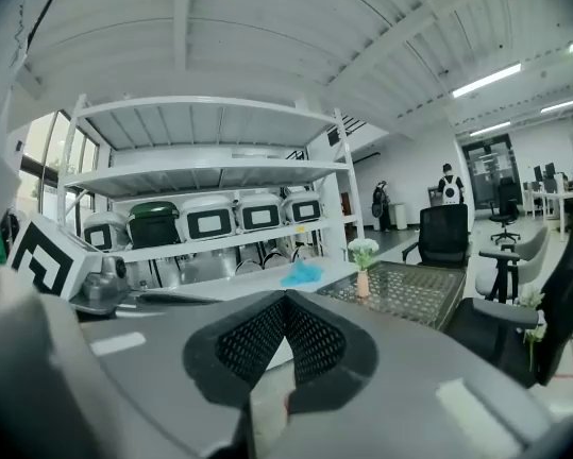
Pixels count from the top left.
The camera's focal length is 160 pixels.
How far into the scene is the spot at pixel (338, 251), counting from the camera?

Approximately 167.8 centimetres.

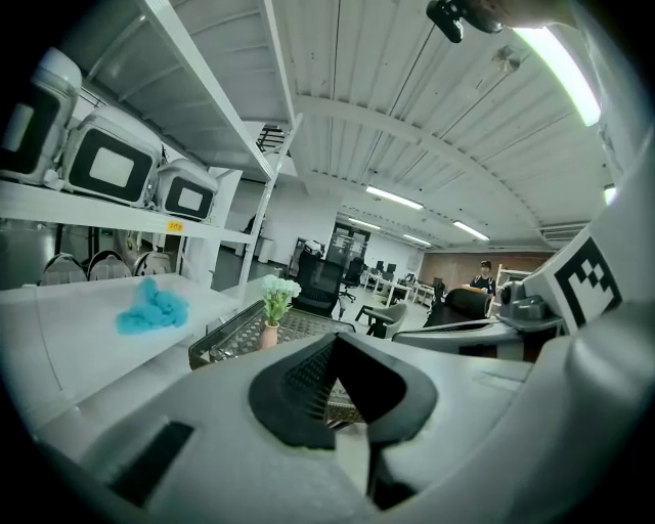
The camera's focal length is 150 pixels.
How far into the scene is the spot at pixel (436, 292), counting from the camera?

Approximately 411.6 centimetres.

